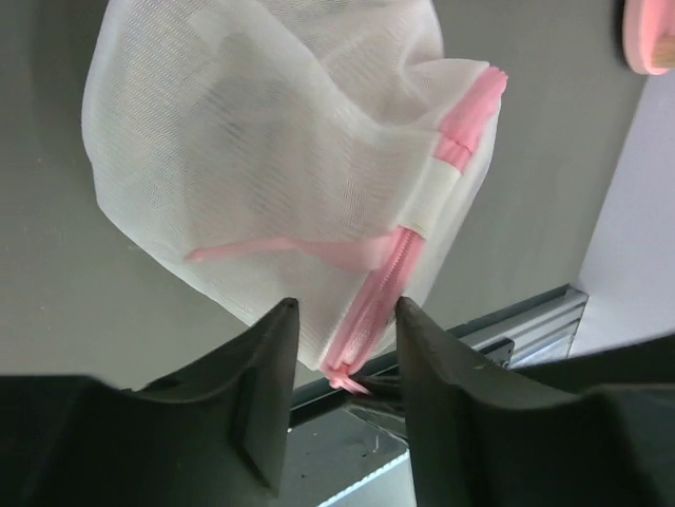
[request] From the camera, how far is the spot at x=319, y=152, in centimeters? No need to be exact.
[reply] approx. 16 cm
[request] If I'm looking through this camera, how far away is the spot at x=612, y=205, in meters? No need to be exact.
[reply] approx. 0.58 m
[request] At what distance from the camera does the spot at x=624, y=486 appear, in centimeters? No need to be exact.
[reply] approx. 3 cm
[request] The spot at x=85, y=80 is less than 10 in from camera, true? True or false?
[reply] true
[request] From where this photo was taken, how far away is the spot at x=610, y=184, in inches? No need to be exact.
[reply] approx. 22 in
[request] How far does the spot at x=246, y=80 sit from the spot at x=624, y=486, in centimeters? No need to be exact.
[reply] approx. 16 cm
